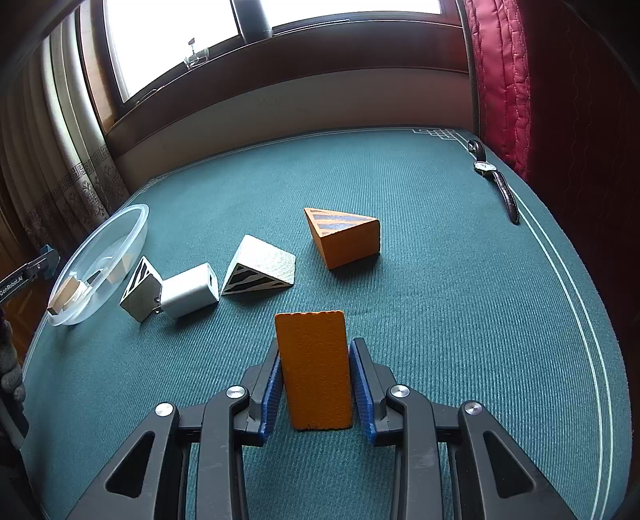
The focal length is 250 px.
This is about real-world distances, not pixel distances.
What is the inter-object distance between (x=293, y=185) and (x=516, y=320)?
253 mm

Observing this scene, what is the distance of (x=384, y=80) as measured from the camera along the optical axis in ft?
1.12

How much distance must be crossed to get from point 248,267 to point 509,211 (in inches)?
8.80

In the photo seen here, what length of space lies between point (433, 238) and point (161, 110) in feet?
2.25

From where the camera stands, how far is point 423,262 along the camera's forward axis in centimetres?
15.8

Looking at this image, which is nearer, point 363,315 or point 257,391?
point 257,391

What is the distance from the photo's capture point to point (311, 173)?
0.28m

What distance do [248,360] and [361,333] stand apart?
6.7 cm

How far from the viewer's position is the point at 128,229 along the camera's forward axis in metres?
0.30

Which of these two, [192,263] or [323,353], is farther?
[192,263]

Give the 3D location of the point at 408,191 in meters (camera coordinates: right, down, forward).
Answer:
(0.085, -0.087, 0.218)

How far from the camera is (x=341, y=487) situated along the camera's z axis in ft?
0.27

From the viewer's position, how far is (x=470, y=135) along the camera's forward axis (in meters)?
0.32

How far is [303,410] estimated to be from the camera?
10.1cm

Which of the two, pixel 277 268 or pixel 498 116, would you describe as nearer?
pixel 277 268

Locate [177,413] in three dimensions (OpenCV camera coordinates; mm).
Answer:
(-47, 43, 61)

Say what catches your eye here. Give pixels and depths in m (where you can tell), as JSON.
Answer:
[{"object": "wristwatch", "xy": [496, 180], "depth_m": 0.188}, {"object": "bowl", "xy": [132, 224]}, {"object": "red curtain", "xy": [500, 72]}, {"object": "white charger", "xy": [188, 290], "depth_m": 0.153}, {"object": "grey striped wedge", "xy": [262, 268], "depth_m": 0.158}, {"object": "striped orange wedge", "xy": [346, 236], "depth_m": 0.153}]

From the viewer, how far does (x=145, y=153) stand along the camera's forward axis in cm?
51.3
